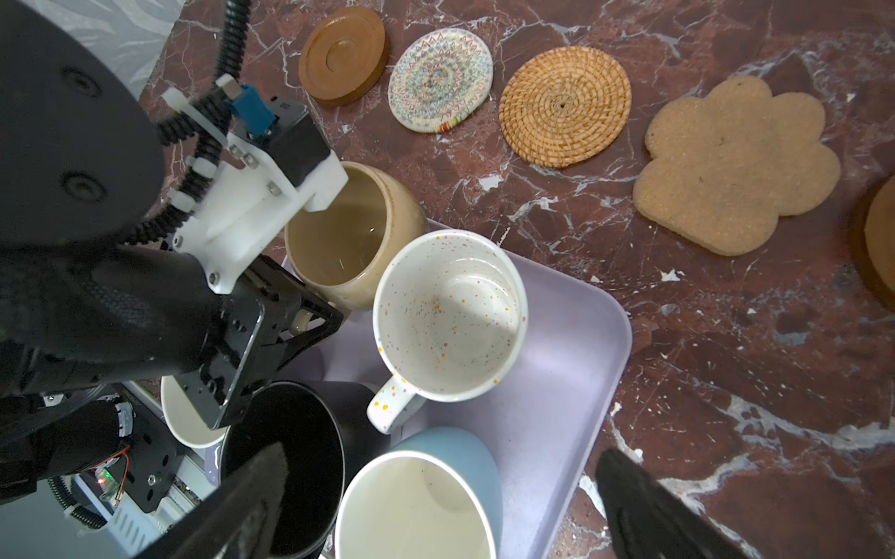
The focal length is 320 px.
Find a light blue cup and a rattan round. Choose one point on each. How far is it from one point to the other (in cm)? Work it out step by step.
Light blue cup: pixel (421, 503), depth ≈ 21.1 cm
Rattan round: pixel (564, 106), depth ≈ 27.4 cm
Offset in the image plane ≈ 30.7 cm
Depth offset = 27.4 - 21.1 = 6.3 cm
Distance = √(offset in the image plane² + depth offset²) = √(30.7² + 6.3²) = 31.3 cm
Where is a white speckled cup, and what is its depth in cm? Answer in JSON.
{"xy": [450, 315], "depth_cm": 26.9}
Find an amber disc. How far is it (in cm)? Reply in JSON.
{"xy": [343, 54], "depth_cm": 35.4}
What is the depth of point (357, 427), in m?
0.191
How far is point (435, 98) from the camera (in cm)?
31.0
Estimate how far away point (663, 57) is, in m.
0.262
